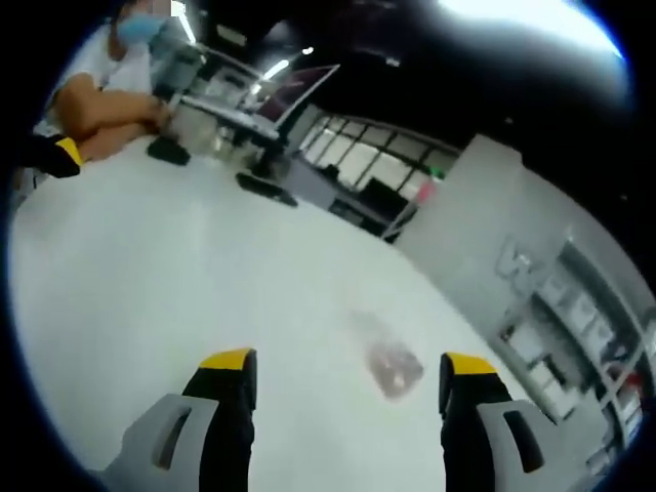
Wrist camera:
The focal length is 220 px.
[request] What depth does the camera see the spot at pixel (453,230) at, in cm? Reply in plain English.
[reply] Close to 236.3 centimetres.
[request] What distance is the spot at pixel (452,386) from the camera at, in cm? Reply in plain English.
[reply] Somewhere near 7.7 centimetres.
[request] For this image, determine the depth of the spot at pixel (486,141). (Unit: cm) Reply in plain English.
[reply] Close to 215.5 centimetres.
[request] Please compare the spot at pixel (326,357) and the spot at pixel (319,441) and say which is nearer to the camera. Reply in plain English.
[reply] The spot at pixel (319,441) is closer.
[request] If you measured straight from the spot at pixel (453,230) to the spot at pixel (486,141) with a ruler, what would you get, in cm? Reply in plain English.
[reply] About 137.2 centimetres, straight-line.
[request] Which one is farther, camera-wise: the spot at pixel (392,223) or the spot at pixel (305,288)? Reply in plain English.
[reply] The spot at pixel (392,223), it's more distant.
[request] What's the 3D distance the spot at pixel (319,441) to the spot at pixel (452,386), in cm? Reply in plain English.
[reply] I'd say 10.3 centimetres.
